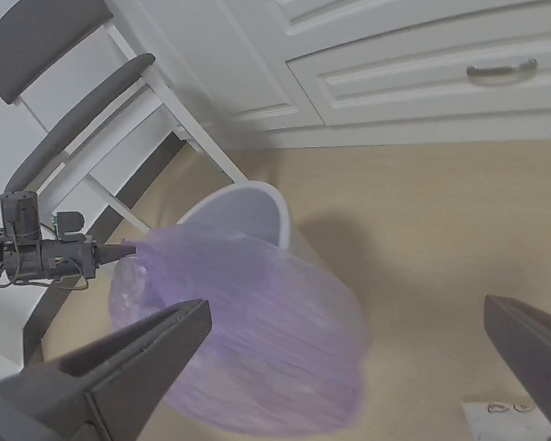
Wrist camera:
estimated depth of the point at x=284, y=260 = 10.5 inches
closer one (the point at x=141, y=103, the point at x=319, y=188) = the point at x=141, y=103
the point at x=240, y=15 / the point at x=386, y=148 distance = 16.7 inches
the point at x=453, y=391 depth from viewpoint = 12.1 inches
